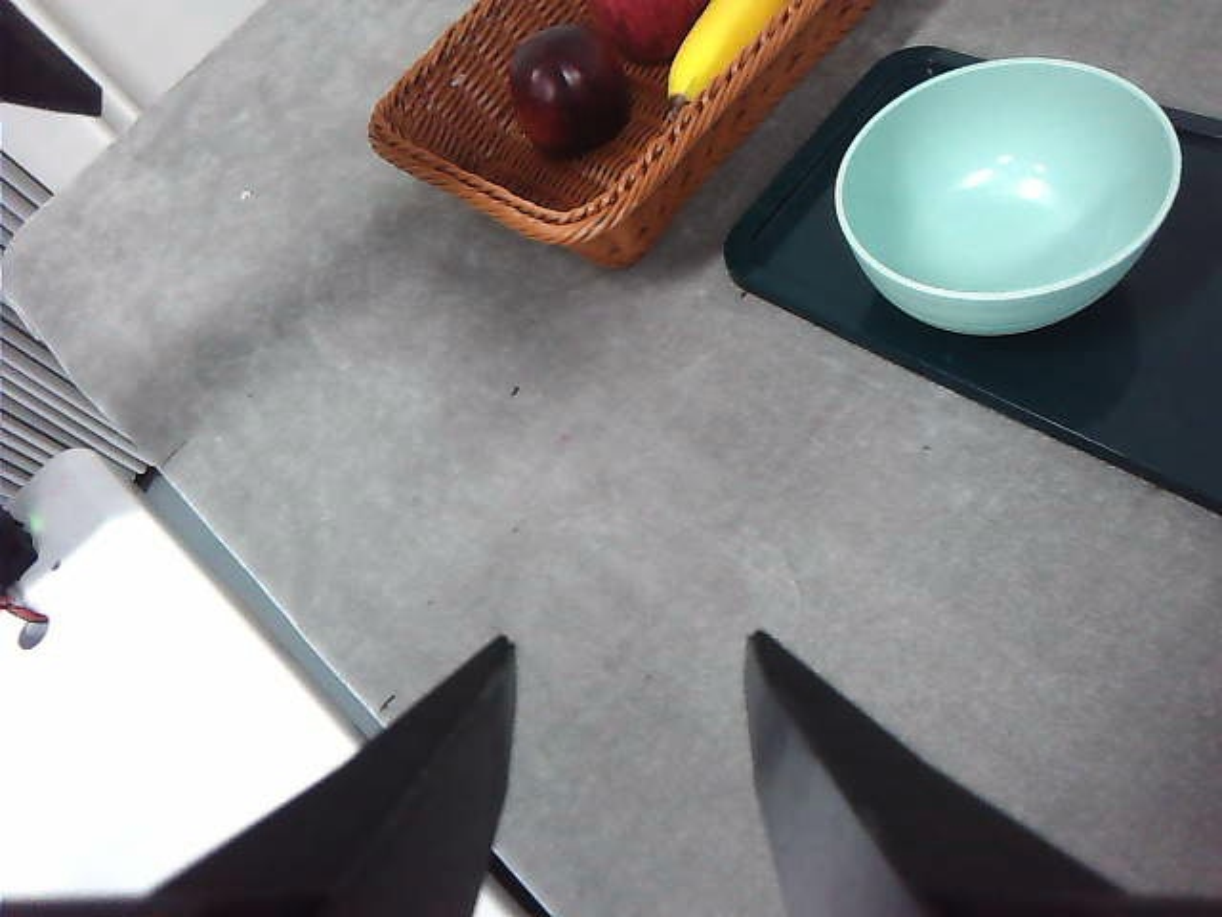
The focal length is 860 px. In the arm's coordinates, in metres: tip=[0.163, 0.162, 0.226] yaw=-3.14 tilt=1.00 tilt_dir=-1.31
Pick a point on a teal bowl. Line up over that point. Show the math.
Teal bowl: at (1007, 190)
Where the gripper would land: (849, 867)
Offset right in the picture ≈ 0.105 m
Offset up in the picture ≈ 0.263 m
Picture right, in the arm's axes = (cos(yaw), sin(yaw)) = (cos(-3.14), sin(-3.14)) = (-1.000, -0.002)
Picture up, in the arm's axes = (-sin(yaw), cos(yaw)) = (0.002, -1.000)
Move = offset right × picture right + offset up × picture up = 0.105 × (-1.000, -0.002) + 0.263 × (0.002, -1.000) = (-0.104, -0.263) m
New position = tip + move = (0.163, 0.162) + (-0.104, -0.263) = (0.059, -0.101) m
Length of the move = √((-0.104)² + (-0.263)²) = 0.283 m
Already lined up (within 0.02 m)? 0.283 ≥ 0.02, so no
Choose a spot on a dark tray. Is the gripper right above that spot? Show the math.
Dark tray: at (1121, 381)
Where the gripper would land: (849, 867)
Offset right in the picture ≈ 0.125 m
Offset up in the picture ≈ 0.164 m
Picture right, in the arm's axes = (cos(yaw), sin(yaw)) = (cos(-3.14), sin(-3.14)) = (-1.000, -0.002)
Picture up, in the arm's axes = (-sin(yaw), cos(yaw)) = (0.002, -1.000)
Move = offset right × picture right + offset up × picture up = 0.125 × (-1.000, -0.002) + 0.164 × (0.002, -1.000) = (-0.125, -0.164) m
New position = tip + move = (0.163, 0.162) + (-0.125, -0.164) = (0.038, -0.002) m
Length of the move = √((-0.125)² + (-0.164)²) = 0.206 m
Lined up (within 0.02 m)? 0.206 ≥ 0.02, so no
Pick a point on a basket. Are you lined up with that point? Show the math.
Basket: at (443, 123)
Where the gripper would land: (849, 867)
Offset right in the picture ≈ -0.168 m
Offset up in the picture ≈ 0.386 m
Picture right, in the arm's axes = (cos(yaw), sin(yaw)) = (cos(-3.14), sin(-3.14)) = (-1.000, -0.002)
Picture up, in the arm's axes = (-sin(yaw), cos(yaw)) = (0.002, -1.000)
Move = offset right × picture right + offset up × picture up = -0.168 × (-1.000, -0.002) + 0.386 × (0.002, -1.000) = (0.169, -0.386) m
New position = tip + move = (0.163, 0.162) + (0.169, -0.386) = (0.332, -0.224) m
Length of the move = √(0.169² + (-0.386)²) = 0.421 m
Lined up (within 0.02 m)? 0.421 ≥ 0.02, so no
